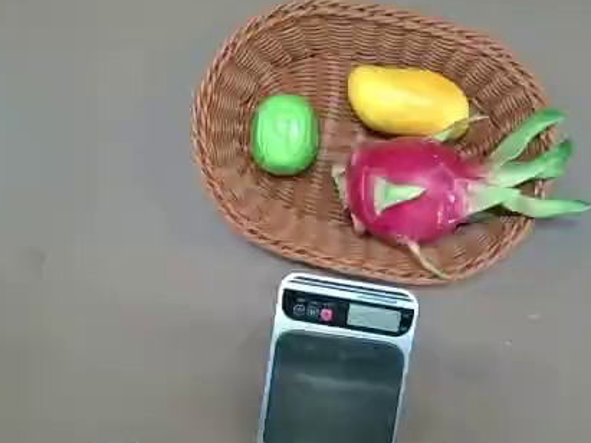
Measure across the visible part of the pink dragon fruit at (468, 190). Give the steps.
Physical size ≈ 19.8 cm
Edge pixels: (354, 225), (563, 162)
Size in pixels = √((563 − 354)² + (225 − 162)²) = 218 px
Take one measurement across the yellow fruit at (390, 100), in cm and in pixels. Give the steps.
Physical size ≈ 11.2 cm
Edge pixels: (348, 97), (467, 106)
Size in pixels = √((467 − 348)² + (106 − 97)²) = 119 px
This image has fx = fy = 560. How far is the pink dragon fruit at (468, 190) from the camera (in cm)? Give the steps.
Depth = focal length × physical size / size in pixels = 560 × 19.8 / 218 = 50.9 cm
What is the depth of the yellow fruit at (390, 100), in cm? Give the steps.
Depth = focal length × physical size / size in pixels = 560 × 11.2 / 119 = 52.7 cm
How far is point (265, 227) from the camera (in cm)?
54.8
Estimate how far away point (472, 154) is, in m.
0.574
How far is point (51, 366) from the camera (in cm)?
62.4
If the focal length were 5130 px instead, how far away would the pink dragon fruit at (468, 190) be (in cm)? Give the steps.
Depth = focal length × physical size / size in pixels = 5130 × 19.8 / 218 = 465.9 cm
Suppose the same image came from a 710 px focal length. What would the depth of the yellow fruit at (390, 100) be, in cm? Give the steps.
Depth = focal length × physical size / size in pixels = 710 × 11.2 / 119 = 66.8 cm
